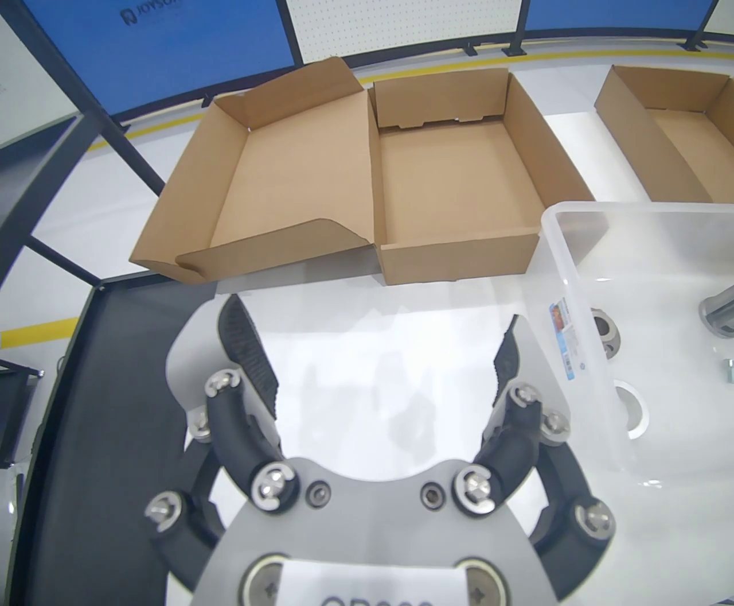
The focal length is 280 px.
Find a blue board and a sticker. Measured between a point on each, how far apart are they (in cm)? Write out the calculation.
Blue board: at (136, 53), depth ~ 108.4 cm
Sticker: at (564, 329), depth ~ 19.2 cm
Gap in the image plane ~ 160.1 cm
Depth gap = 108.4 - 19.2 = 89.2 cm
Total distance = sqrt(gap in the image plane**2 + depth gap**2) = sqrt(160.1**2 + 89.2**2) = 183.3 cm
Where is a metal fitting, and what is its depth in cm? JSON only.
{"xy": [164, 508], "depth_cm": 6.7}
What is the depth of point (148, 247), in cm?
25.8
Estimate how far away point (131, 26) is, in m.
1.001
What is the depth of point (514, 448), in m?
0.070
